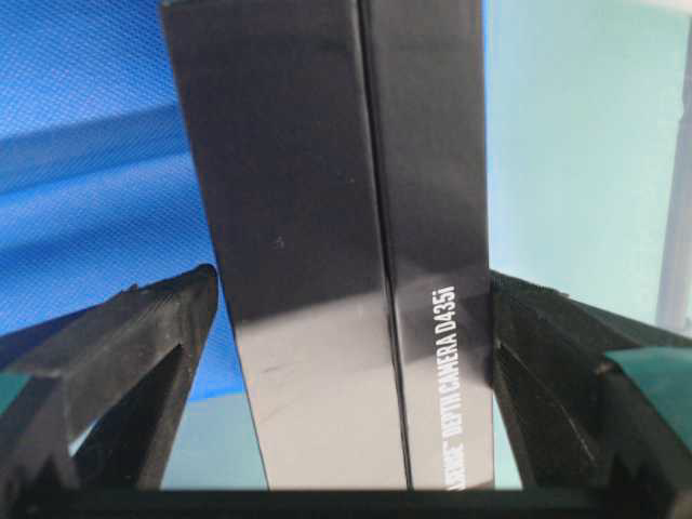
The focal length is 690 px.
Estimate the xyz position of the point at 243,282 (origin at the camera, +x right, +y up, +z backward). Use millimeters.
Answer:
(-17, -5, -125)

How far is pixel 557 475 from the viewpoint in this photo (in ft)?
0.410

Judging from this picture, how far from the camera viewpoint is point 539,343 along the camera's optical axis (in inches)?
5.02

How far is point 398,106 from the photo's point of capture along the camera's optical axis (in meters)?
0.116

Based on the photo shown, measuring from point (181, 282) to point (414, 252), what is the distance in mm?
54

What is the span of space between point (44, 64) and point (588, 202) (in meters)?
0.174

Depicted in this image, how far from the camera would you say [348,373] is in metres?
0.138

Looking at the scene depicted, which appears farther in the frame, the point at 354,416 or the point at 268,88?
the point at 354,416

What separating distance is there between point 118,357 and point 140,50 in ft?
0.315

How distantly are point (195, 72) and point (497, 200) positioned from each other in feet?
0.465

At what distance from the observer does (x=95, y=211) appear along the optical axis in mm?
206

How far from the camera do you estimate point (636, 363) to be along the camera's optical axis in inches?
4.00

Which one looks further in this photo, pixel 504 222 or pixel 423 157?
pixel 504 222

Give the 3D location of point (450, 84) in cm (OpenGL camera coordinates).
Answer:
(1.9, 2.9, -11.6)

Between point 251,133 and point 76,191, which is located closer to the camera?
point 251,133

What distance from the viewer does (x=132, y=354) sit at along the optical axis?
12.4 centimetres

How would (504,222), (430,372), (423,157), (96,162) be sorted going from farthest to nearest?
(504,222) → (96,162) → (430,372) → (423,157)

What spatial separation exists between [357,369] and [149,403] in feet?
0.137

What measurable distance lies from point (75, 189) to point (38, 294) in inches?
1.43

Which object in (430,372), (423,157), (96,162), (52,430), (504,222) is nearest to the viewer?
(52,430)

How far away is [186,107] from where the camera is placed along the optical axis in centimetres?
10.9

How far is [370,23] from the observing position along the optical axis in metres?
0.109

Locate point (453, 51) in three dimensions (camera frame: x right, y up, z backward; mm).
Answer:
(19, 34, -114)
